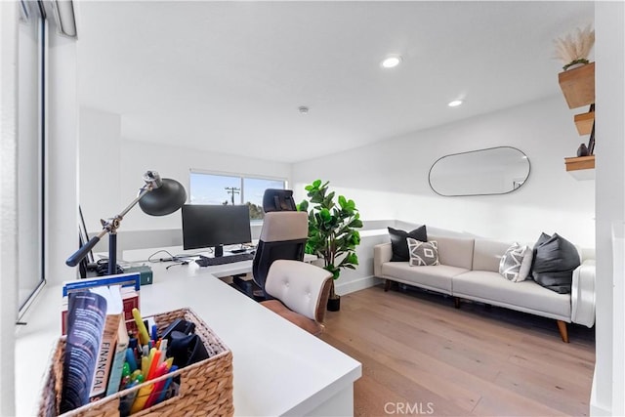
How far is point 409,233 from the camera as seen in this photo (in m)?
3.51

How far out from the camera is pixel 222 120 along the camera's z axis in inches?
130

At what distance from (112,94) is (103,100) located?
23 centimetres

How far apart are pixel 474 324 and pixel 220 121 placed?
3.75 metres

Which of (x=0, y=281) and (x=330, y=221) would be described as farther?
(x=330, y=221)

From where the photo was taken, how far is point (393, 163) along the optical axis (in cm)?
418

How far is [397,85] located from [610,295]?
2.14 m

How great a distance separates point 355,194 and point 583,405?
3.74m

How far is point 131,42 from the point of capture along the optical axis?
175cm

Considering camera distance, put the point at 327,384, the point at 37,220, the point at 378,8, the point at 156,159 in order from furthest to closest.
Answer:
the point at 156,159 → the point at 378,8 → the point at 37,220 → the point at 327,384

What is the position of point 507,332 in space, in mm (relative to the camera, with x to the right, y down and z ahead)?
(1793, 1141, 2299)

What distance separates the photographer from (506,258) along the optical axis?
264 centimetres

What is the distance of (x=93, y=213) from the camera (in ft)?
9.12

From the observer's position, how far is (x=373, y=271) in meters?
3.65

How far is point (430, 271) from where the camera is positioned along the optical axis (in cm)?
298

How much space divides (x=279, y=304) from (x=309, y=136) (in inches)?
122

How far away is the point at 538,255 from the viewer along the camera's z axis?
7.95 ft

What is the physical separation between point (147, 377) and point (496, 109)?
392 cm

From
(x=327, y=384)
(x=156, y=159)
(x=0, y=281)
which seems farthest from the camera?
(x=156, y=159)

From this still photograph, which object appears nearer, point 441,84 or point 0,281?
point 0,281

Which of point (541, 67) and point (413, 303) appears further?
point (413, 303)

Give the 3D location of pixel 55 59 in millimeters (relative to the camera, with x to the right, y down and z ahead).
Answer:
(-1255, -729, 1219)

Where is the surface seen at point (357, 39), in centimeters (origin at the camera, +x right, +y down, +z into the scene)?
(32, -118, 174)
